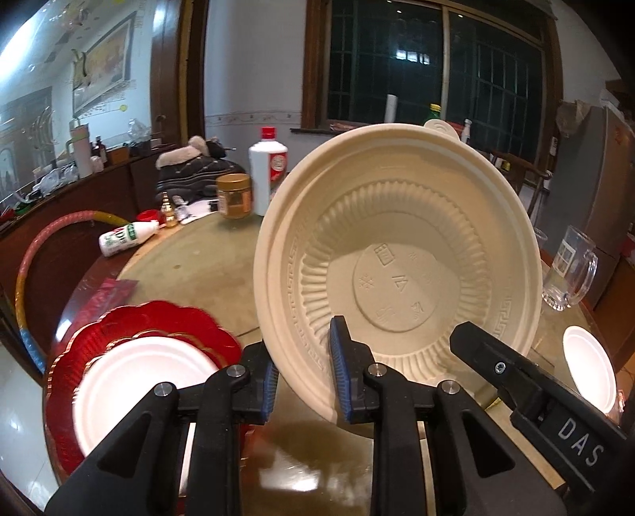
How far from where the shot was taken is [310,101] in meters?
1.384

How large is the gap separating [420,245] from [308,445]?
19.6cm

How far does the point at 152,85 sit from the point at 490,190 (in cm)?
186.5

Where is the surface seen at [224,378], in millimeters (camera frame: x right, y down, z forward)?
(-27, 40, 73)

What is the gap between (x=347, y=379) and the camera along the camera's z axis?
0.073 m

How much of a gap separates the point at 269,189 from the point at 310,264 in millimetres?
388

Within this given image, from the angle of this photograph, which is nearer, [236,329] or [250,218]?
[236,329]

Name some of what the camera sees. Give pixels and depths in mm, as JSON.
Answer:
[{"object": "round table", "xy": [199, 258], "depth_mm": 408}, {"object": "white plate", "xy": [131, 381], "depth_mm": 137}, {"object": "cream bowl", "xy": [401, 262], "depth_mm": 134}]

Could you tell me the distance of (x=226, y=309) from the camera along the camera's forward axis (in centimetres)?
31.7

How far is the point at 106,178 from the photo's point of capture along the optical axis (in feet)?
2.828

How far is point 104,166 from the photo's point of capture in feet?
2.825

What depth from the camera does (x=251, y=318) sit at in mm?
308

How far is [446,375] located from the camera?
0.108 metres

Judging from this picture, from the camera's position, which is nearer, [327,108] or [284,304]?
[284,304]

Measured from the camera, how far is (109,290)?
296 mm

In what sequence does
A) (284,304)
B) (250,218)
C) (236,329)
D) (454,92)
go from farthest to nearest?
1. (454,92)
2. (250,218)
3. (236,329)
4. (284,304)

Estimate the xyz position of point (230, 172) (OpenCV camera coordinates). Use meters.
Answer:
(-0.210, -0.244, 0.631)

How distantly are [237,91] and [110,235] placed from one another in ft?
5.331
